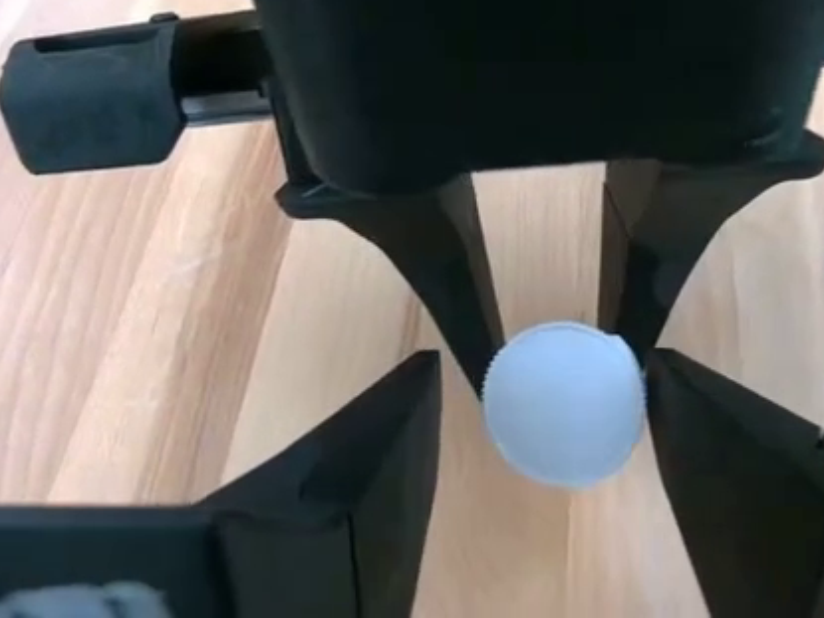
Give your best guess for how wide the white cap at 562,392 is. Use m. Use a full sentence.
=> The real width of the white cap at 562,392 is roughly 0.025 m.
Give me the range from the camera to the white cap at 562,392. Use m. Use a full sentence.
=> Along the camera's viewing axis, the white cap at 562,392 is 0.101 m out.
